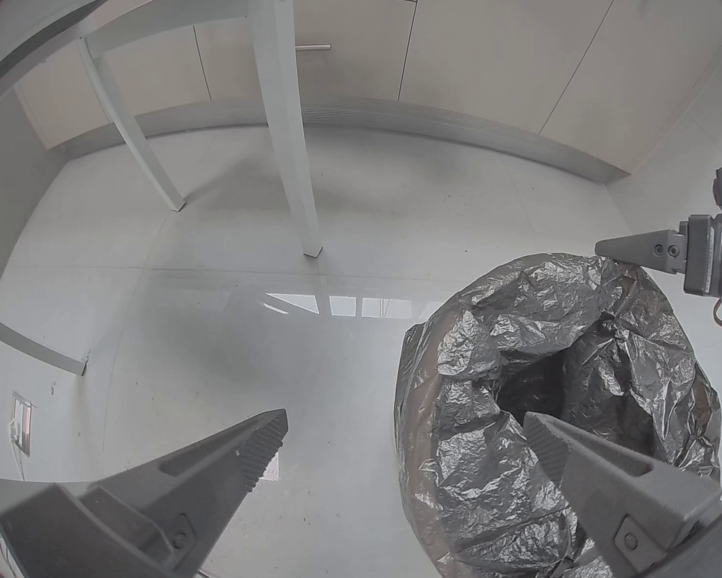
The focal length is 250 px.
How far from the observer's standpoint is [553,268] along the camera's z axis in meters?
0.124

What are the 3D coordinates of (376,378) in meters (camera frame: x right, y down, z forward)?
(0.019, 0.126, 0.348)

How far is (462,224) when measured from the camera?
482 mm

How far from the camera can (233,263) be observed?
0.424 metres

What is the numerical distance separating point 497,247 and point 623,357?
38.8 centimetres

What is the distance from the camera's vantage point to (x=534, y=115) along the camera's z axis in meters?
0.457

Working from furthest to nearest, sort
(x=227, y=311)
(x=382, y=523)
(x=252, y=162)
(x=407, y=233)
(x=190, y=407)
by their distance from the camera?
(x=252, y=162) → (x=407, y=233) → (x=227, y=311) → (x=190, y=407) → (x=382, y=523)

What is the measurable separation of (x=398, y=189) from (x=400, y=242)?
0.143 metres

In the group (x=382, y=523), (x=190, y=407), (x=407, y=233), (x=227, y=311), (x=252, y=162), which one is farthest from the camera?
(x=252, y=162)

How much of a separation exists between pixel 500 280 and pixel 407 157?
0.550m

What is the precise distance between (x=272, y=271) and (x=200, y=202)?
259 millimetres

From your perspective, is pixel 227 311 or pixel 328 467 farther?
pixel 227 311

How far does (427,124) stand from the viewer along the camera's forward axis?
0.585 meters

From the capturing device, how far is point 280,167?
0.274 metres

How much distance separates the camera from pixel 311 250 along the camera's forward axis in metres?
0.416

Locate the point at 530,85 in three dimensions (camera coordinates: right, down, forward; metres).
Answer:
(0.364, -0.469, 0.396)

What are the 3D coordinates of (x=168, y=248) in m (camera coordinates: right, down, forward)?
(-0.377, -0.078, 0.437)

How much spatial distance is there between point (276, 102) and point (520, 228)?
0.523m

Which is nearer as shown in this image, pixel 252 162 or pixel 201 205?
pixel 201 205

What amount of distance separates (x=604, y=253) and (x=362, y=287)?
328 mm

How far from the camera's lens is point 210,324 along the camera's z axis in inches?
14.79

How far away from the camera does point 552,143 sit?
21.42 inches

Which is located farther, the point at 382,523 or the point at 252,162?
the point at 252,162
